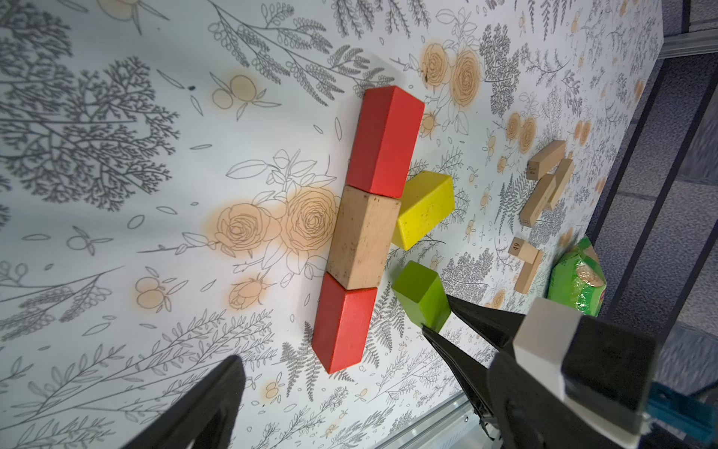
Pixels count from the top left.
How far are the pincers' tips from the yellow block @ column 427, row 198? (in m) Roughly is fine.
Around 0.12 m to the yellow block @ column 427, row 198.
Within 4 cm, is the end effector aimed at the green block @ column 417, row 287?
No.
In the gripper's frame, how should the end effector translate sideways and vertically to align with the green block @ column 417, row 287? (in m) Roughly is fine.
It's 0.05 m right and 0.05 m down in the gripper's frame.
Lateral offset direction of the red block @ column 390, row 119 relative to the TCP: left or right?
Hmm, right.
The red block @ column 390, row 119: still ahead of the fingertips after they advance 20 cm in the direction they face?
No.
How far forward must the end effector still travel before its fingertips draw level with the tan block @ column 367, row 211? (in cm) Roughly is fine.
8 cm in the pointing direction.
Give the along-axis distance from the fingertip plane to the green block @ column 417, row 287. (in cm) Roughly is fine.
10 cm or so.
